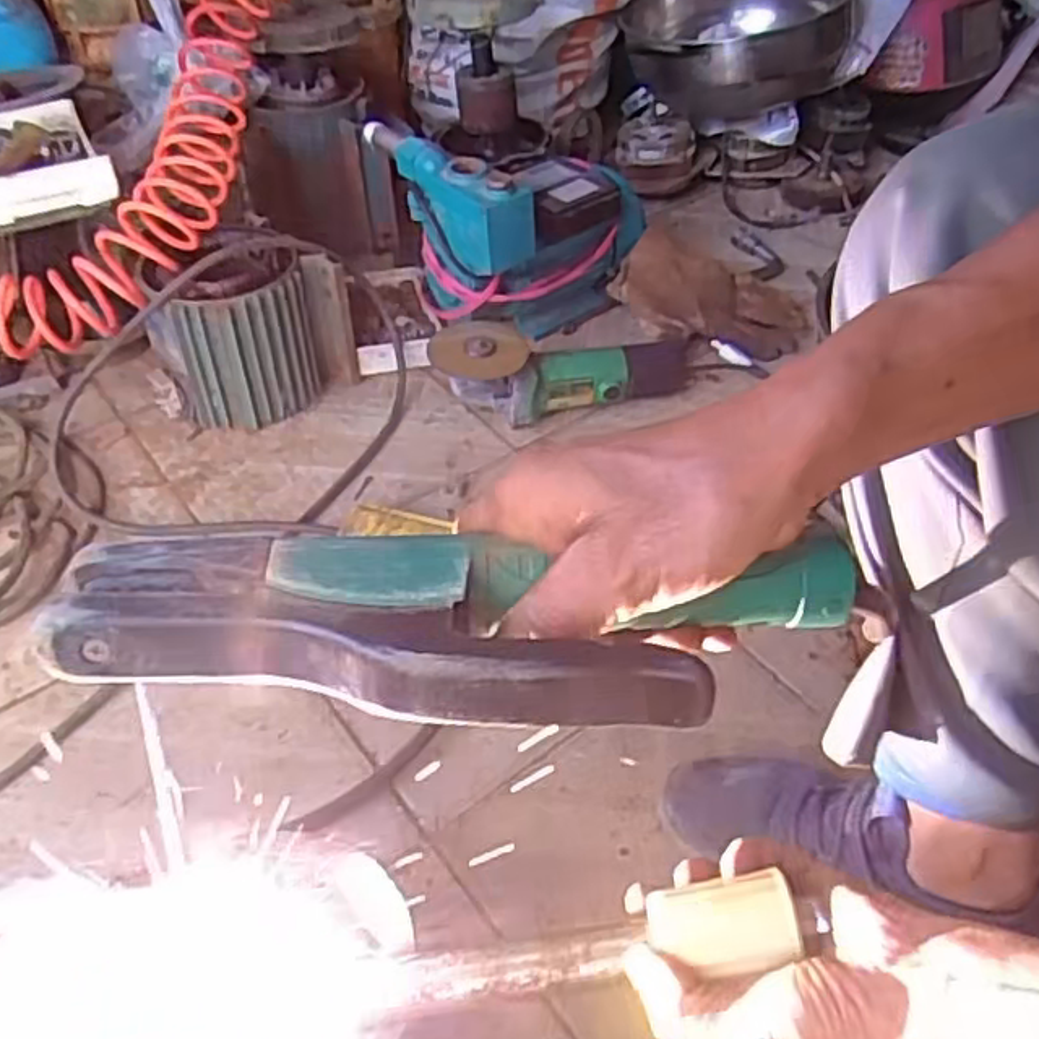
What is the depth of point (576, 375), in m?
0.951
